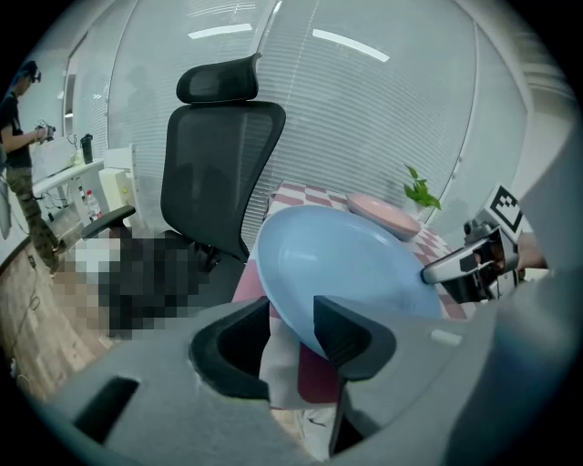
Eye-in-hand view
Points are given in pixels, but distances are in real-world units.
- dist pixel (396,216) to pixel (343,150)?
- 33.7 centimeters
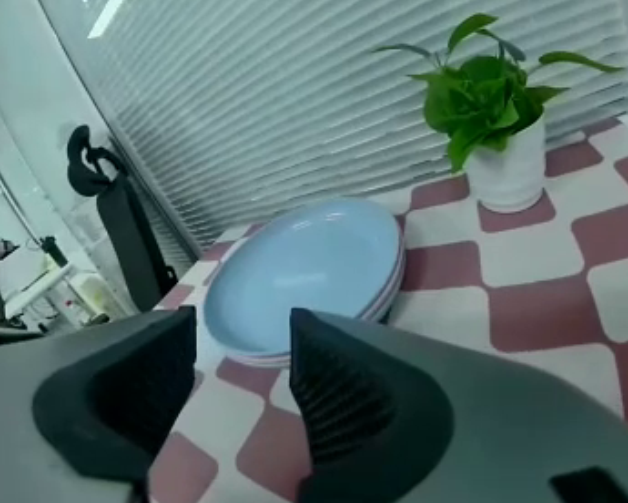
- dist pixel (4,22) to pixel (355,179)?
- 145.2 centimeters
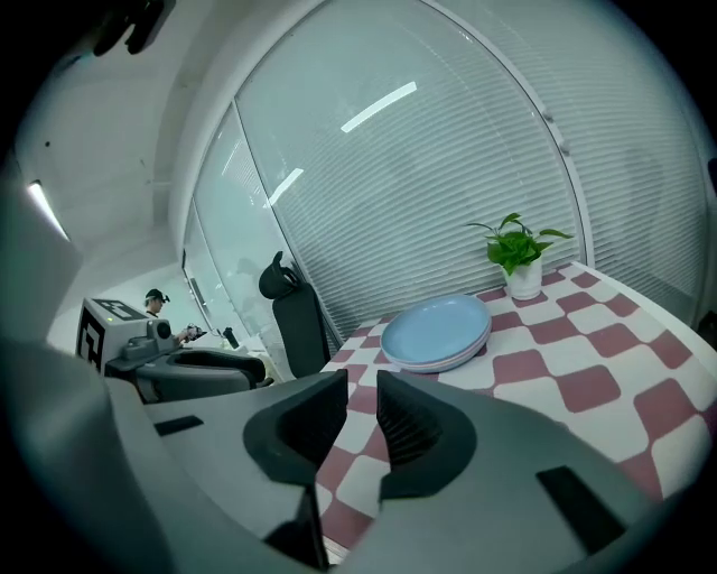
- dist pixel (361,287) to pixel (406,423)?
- 63.4 centimeters
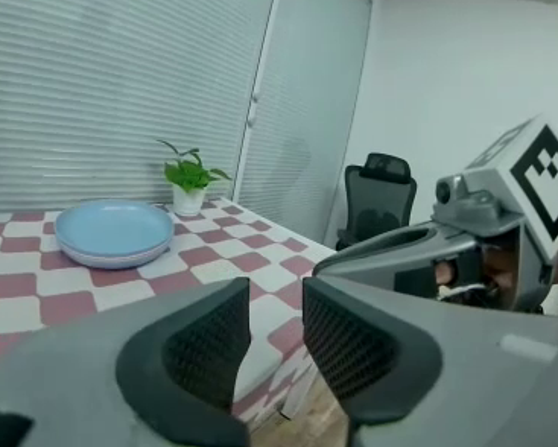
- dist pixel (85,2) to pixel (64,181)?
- 48.5 centimeters
